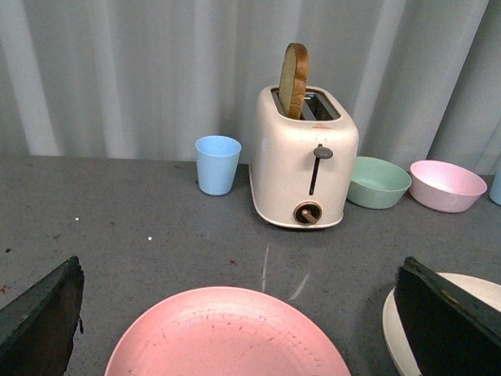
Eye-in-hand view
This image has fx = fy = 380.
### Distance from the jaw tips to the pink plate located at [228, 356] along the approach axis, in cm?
Around 17.6 cm to go.

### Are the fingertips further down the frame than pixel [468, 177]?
Yes.

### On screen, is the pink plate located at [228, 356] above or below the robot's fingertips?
The pink plate located at [228, 356] appears below the robot's fingertips in the photo.

